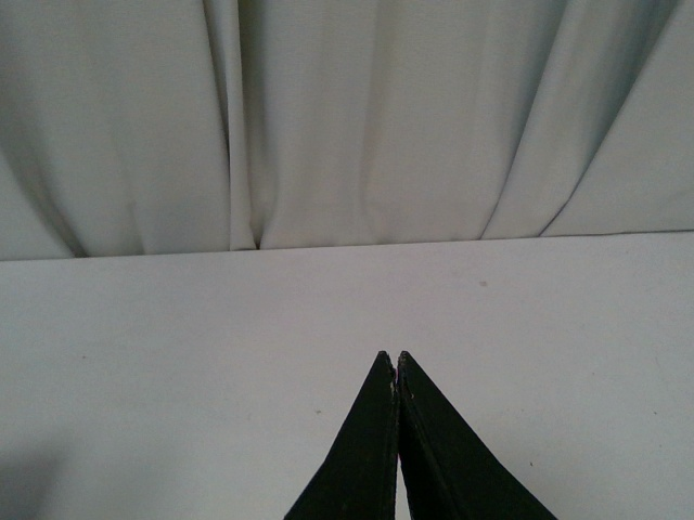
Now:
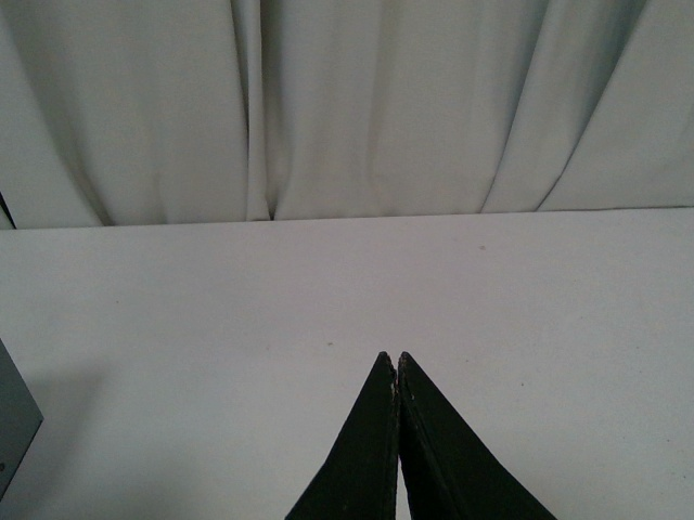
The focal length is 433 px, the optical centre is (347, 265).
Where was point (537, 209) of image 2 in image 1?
[541, 235]
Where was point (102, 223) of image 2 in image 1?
[73, 255]
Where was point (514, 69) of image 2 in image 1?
[521, 89]
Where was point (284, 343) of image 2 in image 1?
[267, 408]
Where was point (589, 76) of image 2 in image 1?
[602, 95]
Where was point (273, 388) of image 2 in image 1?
[253, 469]
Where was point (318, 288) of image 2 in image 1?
[306, 334]
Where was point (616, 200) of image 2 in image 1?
[626, 224]
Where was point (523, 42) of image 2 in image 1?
[531, 60]
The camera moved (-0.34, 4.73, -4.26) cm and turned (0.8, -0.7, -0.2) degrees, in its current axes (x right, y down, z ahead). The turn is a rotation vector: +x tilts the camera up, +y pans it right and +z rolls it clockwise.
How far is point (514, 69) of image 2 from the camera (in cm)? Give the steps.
In image 1: (521, 89)
Lens distortion: small
Corrected for the turn = (521, 89) rotated by (-0.8, 0.7, 0.2) degrees = (527, 96)
Shift in y = 96 − 69 = 27 px
Pixels from centre = 96 − 265 = -169 px
Depth = (focal length × move down − pixels from centre × move ahead) / shift = (433 × 4.73 − (-169) × (-4.26)) / 27 = (2048.09 − 719.94) / 27 = 1328.15 / 27 = 49.2 cm
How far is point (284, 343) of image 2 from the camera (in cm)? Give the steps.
In image 1: (267, 408)
Lens distortion: small
Corrected for the turn = (267, 408) rotated by (-0.8, 0.7, 0.2) degrees = (272, 414)
Shift in y = 414 − 343 = 71 px
Pixels from centre = 414 − 265 = 149 px
Depth = (focal length × move down − pixels from centre × move ahead) / shift = (433 × 4.73 − 149 × (-4.26)) / 71 = (2048.09 − (-634.74)) / 71 = 2682.83 / 71 = 37.8 cm
